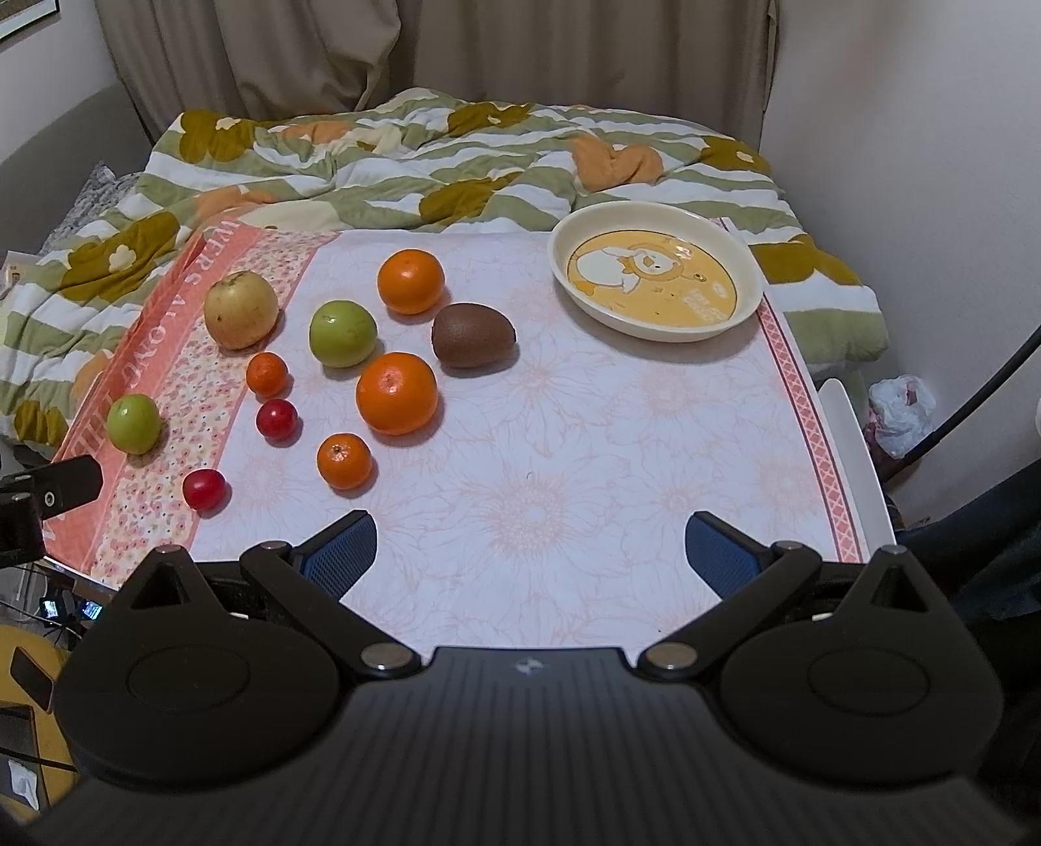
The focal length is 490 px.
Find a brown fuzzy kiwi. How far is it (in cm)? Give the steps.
Pixel: (473, 334)
Endpoints: (430, 340), (515, 331)
Apparent size = sqrt((515 - 430)**2 + (340 - 331)**2) = 85 px
Actual size ~ 6.4 cm
Depth = focal length * actual size / apparent size = 490 * 6.4 / 85 = 36.9 cm
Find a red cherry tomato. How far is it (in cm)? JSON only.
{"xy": [277, 418], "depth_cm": 32.0}
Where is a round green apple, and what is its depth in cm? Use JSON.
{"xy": [342, 332], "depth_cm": 34.7}
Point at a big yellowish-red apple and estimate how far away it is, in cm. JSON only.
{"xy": [241, 310], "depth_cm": 36.2}
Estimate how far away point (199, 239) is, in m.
0.475
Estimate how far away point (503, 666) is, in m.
0.055
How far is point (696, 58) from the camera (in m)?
1.169
